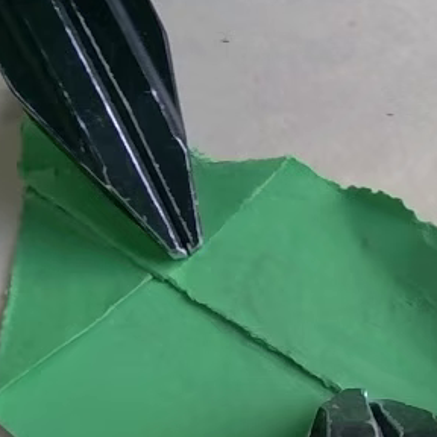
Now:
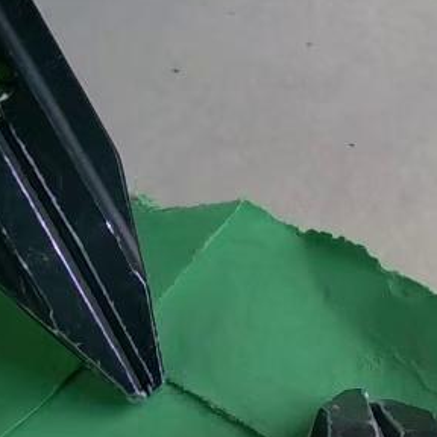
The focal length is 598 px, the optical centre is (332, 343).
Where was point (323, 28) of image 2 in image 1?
[366, 10]
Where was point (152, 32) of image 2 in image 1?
[204, 6]
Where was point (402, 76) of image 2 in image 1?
out of view
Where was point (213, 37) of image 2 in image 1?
[261, 13]
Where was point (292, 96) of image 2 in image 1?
[335, 69]
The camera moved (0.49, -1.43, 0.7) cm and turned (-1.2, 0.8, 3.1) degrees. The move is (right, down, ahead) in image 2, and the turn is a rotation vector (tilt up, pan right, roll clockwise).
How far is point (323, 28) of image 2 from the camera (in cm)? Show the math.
Same point in image 1: (366, 10)
Lens distortion: too large to triangulate
Depth ≈ 17.0 cm
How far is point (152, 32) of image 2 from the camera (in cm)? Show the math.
Same point in image 1: (204, 6)
Lens distortion: too large to triangulate
Depth ≈ 16.9 cm
